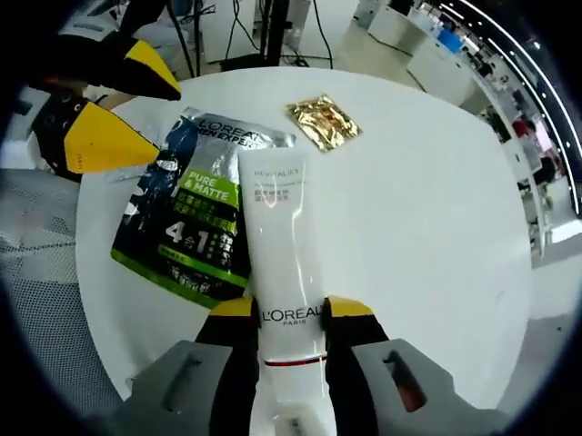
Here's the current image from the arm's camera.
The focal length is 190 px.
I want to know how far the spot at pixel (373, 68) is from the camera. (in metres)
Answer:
about 1.525 m
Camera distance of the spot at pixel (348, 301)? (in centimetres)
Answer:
about 9.7 cm
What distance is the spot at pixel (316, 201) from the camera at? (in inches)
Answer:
about 6.1 in
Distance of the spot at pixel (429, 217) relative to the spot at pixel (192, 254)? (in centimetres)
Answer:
about 23.2 cm
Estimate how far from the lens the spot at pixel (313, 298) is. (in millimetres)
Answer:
about 107 mm
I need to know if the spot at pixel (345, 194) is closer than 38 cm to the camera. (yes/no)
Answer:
yes
